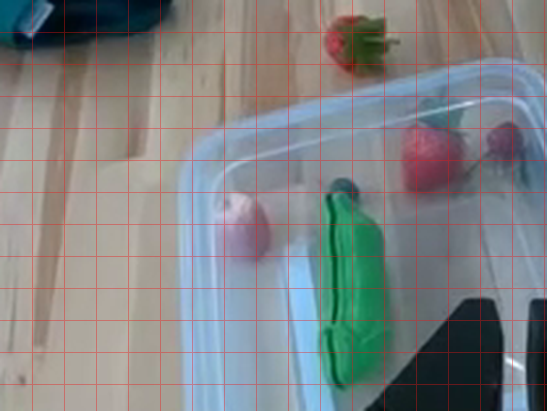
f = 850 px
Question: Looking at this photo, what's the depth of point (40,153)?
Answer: approximately 55.0 cm

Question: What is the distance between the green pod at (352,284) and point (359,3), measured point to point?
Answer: approximately 23.2 cm

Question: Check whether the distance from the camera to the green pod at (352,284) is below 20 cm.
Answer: no

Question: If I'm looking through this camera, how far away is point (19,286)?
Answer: approximately 48.8 cm

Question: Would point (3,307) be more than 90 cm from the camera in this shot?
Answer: no

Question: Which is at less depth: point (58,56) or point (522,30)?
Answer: point (522,30)

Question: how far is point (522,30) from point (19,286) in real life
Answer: approximately 31.9 cm

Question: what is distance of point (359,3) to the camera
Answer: approximately 55.3 cm

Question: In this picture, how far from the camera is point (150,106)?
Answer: approximately 54.8 cm

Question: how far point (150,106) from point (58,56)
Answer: approximately 9.6 cm

